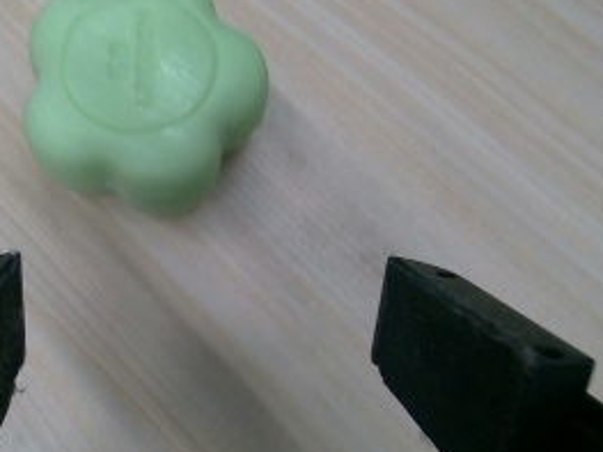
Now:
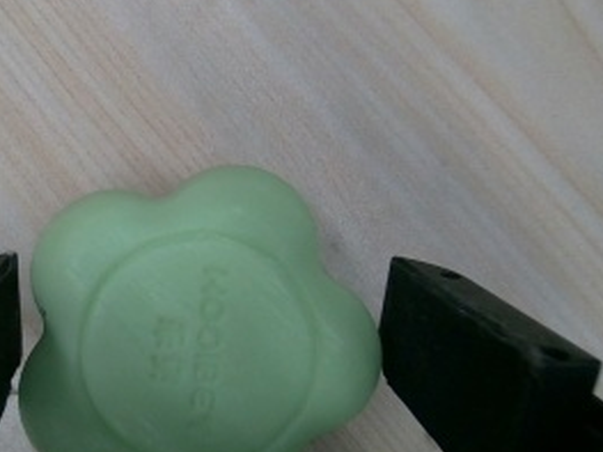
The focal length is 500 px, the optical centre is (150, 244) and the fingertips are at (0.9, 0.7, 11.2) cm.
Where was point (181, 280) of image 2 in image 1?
[123, 21]
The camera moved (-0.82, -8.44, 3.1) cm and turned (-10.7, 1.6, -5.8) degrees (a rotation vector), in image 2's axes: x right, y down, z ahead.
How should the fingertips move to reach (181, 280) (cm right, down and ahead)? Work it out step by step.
Same point in image 1: (123, 21)
Lens distortion: small
Without the rotation = (123, 21) rotated by (10.7, -1.6, 5.8) degrees = (136, -106)
Disparity in y = -106 - 280 = -386 px
Pixels from centre = -106 - 244 = -350 px
Depth = (focal length * move down - pixels from centre * move ahead) / disparity = (500 * (-8.44) - (-350) * 3.1) / (-386) = (-4220 - (-1085)) / (-386) = -3135 / (-386) = 8.1 cm
Right of the camera = (x - centre x) * depth / focal length = (181 - 150) * 8.1 / 500 = 0.5 cm
Down from the camera = (y - centre y) * depth / focal length = (280 - 244) * 8.1 / 500 = 0.6 cm
Offset = (right, down, depth) - fingertips = (0.5, 0.6, 8.1) - (0.9, 0.7, 11.2) = (-0.4, -0.1, -3.1) cm
Would closing now pinch that exact spot? maybe
